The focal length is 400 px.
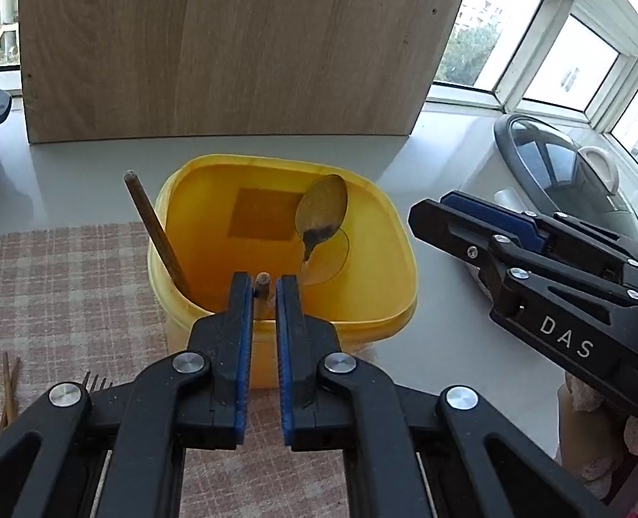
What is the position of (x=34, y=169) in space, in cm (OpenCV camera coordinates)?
(-29.4, -8.2, 32.6)

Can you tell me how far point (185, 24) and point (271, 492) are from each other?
425 millimetres

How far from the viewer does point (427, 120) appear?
2.209 feet

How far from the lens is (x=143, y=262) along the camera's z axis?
1.048ft

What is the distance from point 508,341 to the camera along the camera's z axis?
0.418 metres

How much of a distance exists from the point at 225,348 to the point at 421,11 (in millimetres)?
515

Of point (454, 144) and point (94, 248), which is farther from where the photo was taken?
point (454, 144)

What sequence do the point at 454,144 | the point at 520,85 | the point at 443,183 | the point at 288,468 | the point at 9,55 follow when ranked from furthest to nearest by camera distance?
the point at 520,85 → the point at 454,144 → the point at 443,183 → the point at 9,55 → the point at 288,468

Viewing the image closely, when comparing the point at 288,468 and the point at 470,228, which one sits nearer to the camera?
the point at 470,228

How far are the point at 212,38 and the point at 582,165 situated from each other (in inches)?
17.66

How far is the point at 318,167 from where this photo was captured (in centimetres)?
25.2

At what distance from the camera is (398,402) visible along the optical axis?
0.074 meters

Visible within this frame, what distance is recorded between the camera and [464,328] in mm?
406

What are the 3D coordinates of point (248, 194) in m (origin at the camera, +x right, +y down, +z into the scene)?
(-0.047, -0.042, 0.256)

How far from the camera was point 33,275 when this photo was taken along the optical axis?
0.882 ft

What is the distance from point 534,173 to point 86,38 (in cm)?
51.7

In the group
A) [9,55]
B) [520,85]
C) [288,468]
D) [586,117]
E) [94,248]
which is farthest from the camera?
[586,117]

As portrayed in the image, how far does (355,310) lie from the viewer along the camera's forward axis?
27.2 centimetres

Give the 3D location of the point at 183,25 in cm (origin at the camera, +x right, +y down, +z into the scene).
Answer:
(-13.2, -23.1, 33.0)

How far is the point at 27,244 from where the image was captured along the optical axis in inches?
11.01

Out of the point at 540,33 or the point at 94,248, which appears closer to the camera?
the point at 94,248

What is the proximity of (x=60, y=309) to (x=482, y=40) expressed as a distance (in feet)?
2.841

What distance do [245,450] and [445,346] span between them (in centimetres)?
22.0
